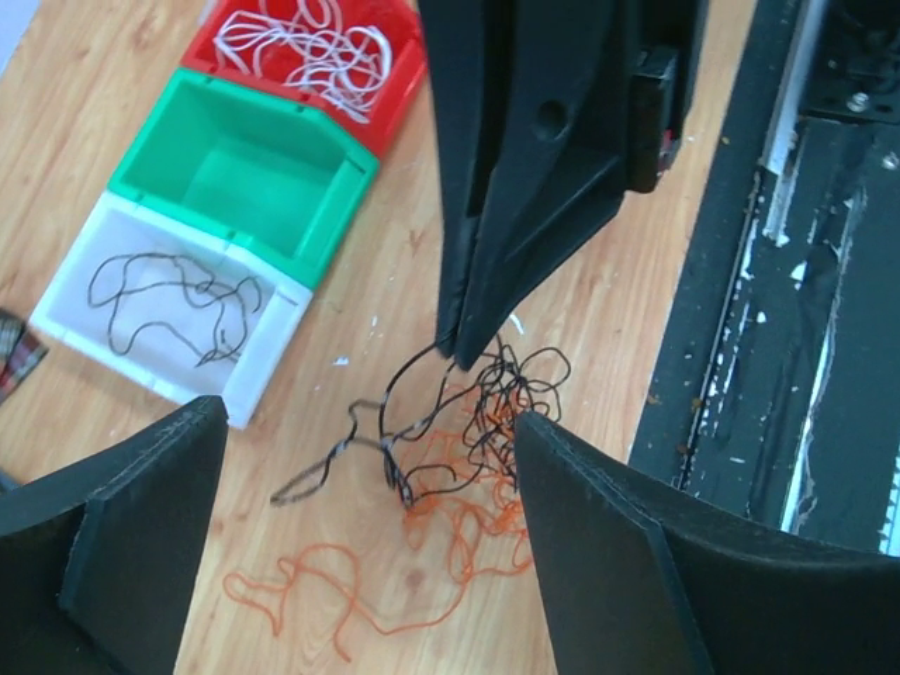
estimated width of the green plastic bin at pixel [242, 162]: 12.1 cm.
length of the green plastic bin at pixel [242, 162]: 18.4 cm.
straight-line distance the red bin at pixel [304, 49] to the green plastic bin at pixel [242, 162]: 11.2 cm.
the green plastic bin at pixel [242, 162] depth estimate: 55.3 cm.
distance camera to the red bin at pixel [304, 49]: 52.7 cm.
